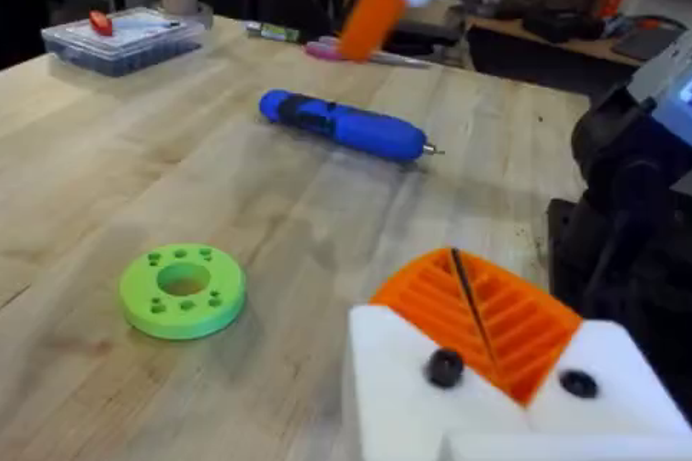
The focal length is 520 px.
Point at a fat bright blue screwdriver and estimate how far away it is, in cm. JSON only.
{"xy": [369, 132], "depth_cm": 58.8}
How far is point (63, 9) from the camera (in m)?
2.462
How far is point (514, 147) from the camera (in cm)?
67.6
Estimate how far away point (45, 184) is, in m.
0.493
